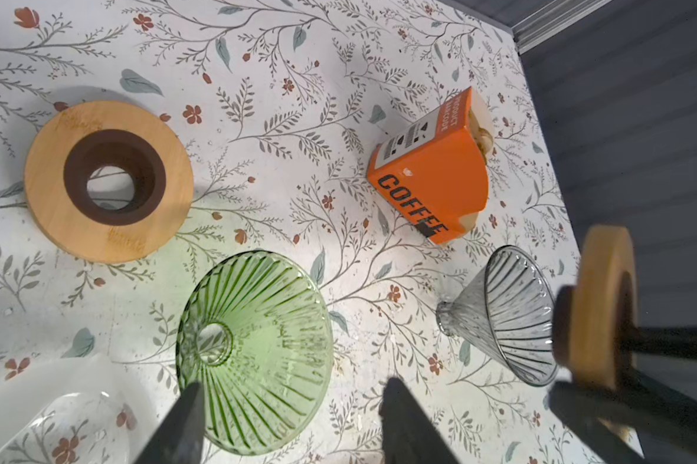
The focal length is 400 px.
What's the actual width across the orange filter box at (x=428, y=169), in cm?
10.8 cm
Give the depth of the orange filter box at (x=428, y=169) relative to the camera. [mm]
365 mm
